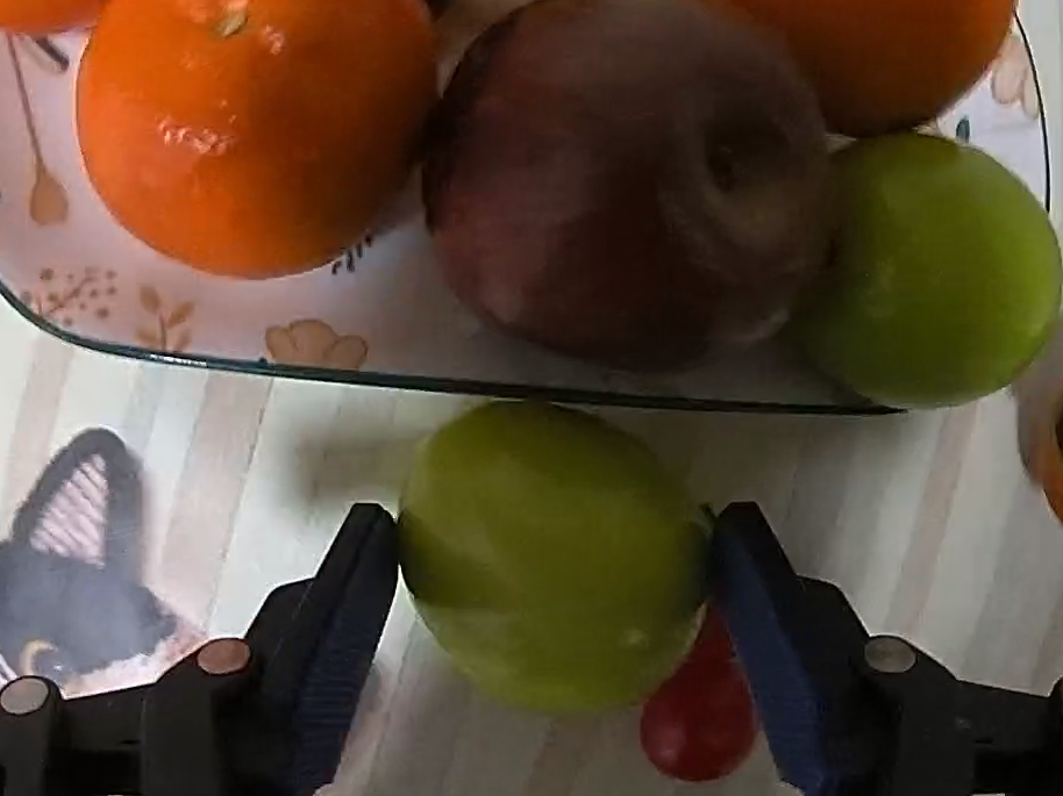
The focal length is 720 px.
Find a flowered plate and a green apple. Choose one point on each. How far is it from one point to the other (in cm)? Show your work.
Flowered plate: pixel (380, 320), depth: about 12.9 cm
Green apple: pixel (555, 550), depth: about 10.4 cm
Offset in the image plane: about 4.7 cm
Depth offset = 12.9 - 10.4 = 2.5 cm
Straight-line distance = sqrt(offset in the image plane^2 + depth offset^2) = sqrt(4.7^2 + 2.5^2) = 5.3 cm
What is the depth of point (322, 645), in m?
0.08
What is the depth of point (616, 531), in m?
0.11
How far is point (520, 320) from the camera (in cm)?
11.0
